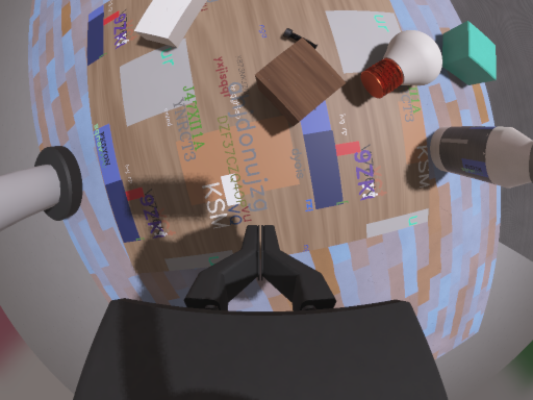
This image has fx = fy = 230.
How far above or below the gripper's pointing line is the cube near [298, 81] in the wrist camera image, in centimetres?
up: 8.1 cm
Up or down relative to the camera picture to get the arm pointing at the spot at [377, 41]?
up
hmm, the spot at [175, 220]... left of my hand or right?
left
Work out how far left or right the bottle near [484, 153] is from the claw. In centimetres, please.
right: 16.4 cm
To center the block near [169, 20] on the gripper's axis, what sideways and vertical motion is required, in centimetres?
left: 7.7 cm / up: 14.3 cm
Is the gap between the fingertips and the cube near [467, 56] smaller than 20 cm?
no
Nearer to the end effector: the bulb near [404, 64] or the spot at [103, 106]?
the bulb near [404, 64]
